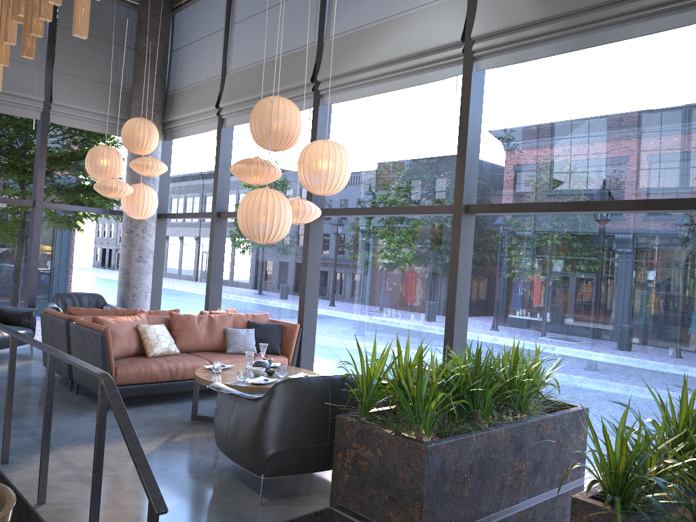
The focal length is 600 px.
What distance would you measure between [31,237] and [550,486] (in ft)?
25.5

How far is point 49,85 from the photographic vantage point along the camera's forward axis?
8.72 m

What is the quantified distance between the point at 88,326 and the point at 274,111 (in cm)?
260

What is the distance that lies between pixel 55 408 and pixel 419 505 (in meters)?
3.64

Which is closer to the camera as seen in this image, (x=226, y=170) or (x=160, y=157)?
(x=226, y=170)

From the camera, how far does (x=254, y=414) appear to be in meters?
3.62

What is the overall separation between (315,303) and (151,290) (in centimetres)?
389

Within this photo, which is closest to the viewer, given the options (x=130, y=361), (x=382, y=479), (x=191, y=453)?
(x=382, y=479)

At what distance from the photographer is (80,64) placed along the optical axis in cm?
899

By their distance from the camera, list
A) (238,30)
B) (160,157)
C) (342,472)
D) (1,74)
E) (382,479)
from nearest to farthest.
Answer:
(382,479)
(342,472)
(1,74)
(238,30)
(160,157)

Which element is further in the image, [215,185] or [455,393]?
[215,185]

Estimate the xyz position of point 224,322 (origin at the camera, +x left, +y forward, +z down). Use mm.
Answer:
(1347, 6580, 672)

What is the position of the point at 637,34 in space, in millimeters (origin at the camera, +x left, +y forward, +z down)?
(-2044, 4259, -1602)

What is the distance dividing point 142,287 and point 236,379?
190 inches

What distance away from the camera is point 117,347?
5.62m

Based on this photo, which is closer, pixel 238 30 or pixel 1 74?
pixel 1 74

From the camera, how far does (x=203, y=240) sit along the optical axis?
43.7 meters

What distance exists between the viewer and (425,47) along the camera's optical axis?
5.58 metres

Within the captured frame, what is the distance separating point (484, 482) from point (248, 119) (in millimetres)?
5762

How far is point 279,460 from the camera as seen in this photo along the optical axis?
3.55 m

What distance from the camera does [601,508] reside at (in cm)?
242

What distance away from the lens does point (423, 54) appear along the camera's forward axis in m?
5.67

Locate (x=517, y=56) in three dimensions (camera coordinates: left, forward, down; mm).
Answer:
(-1396, 4960, -1686)
